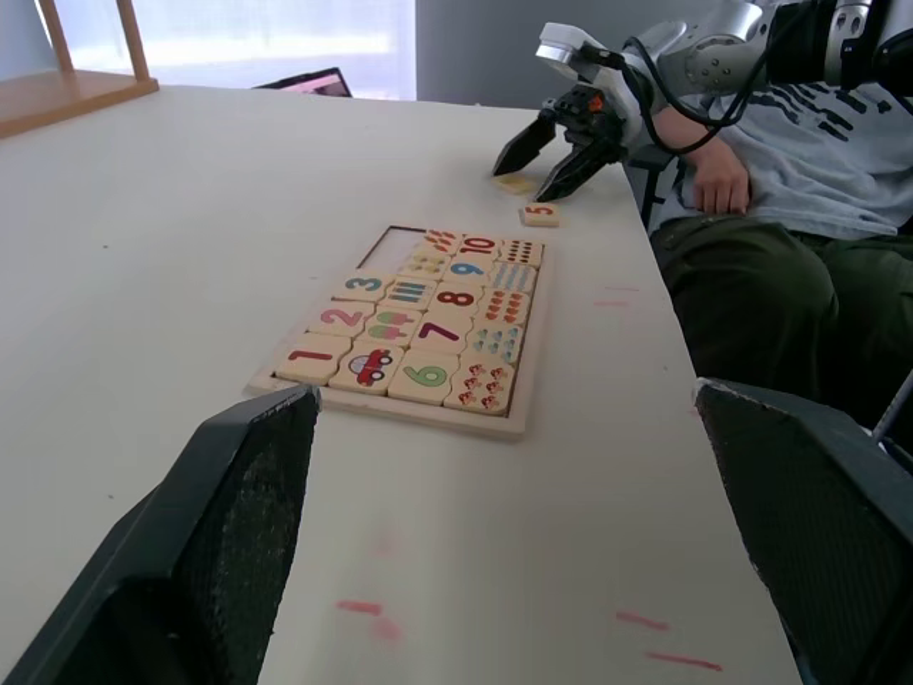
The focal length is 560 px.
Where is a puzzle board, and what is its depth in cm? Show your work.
Location: (425, 334)
Endpoints: (316, 302), (541, 343)
Size in pixels = √((541 − 316)² + (343 − 302)²) = 229 px
Real size ≈ 12.9 cm
Distance = focal length × real size ÷ size in pixels = 560 × 12.9 ÷ 229 = 31.5 cm
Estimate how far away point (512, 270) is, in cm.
36.1
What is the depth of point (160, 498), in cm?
6.1
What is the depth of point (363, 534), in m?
0.202
